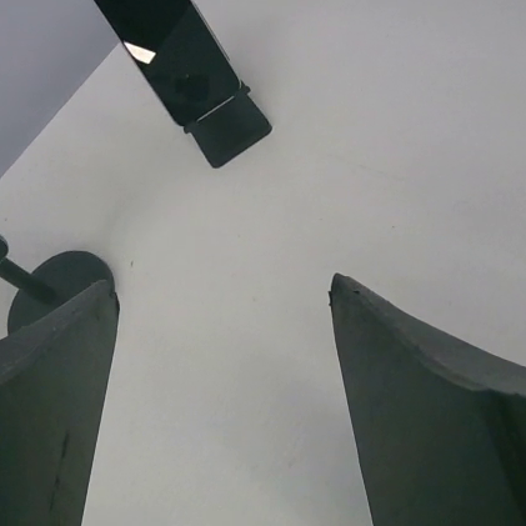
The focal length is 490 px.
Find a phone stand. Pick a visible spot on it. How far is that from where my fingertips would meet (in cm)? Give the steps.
Where the fingertips would meet: pixel (224, 290), depth ≈ 14.9 cm
Phone stand: pixel (236, 125), depth ≈ 47.3 cm
Ahead = object depth − fingertip depth = 47.3 − 14.9 = 32.4 cm
Right of the fingertips ≈ 0.9 cm
Down from the fingertips ≈ -12.2 cm
Distance = √(ahead² + right² + down²) = √(32.4² + 0.9² + (-12.2)²) = 34.6 cm
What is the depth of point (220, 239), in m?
0.425
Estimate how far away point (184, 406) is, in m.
0.360
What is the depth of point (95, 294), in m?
0.131
